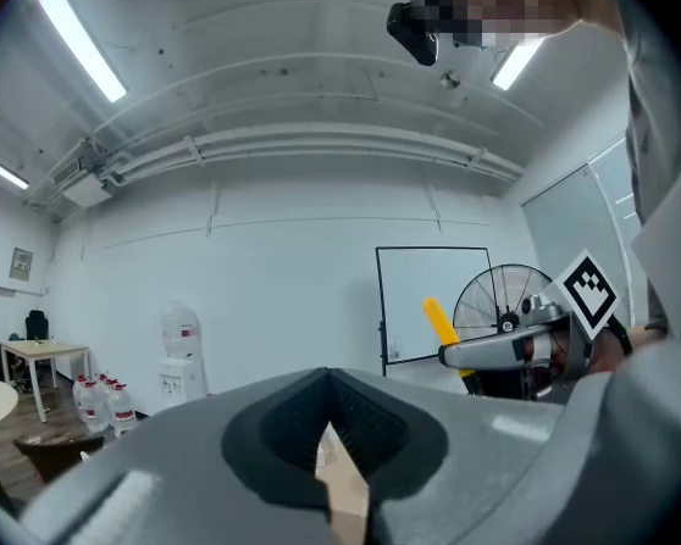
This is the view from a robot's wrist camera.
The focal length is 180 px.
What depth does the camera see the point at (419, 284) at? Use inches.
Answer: approx. 54.0 in
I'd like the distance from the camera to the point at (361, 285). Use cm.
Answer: approx. 162.4 cm
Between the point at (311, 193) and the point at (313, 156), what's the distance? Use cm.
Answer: approx. 53.8 cm
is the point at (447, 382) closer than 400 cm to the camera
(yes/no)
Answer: yes
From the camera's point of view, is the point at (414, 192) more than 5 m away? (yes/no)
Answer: no
